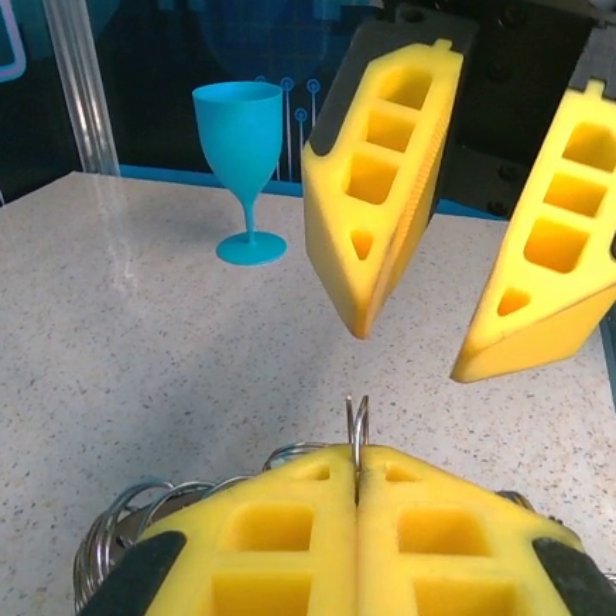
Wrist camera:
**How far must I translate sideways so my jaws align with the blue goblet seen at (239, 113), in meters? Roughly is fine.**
0.11 meters to the left

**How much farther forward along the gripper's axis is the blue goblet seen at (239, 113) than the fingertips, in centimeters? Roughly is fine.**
about 42 centimeters

